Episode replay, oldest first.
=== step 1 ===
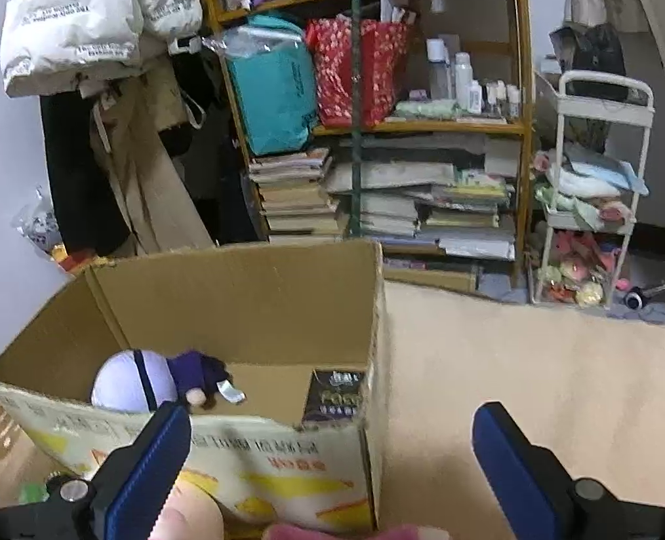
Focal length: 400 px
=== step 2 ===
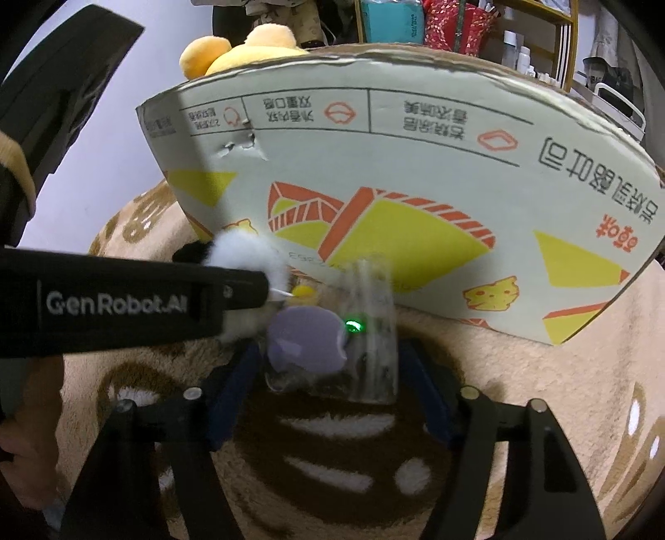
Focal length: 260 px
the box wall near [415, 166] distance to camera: 6.5cm
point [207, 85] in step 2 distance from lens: 6.1cm
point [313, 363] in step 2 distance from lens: 9.7cm
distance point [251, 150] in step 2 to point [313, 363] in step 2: 8.4cm
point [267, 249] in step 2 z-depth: 12.9cm
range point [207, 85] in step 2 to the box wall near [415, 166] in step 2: 7.5cm
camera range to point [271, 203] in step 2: 10.4cm
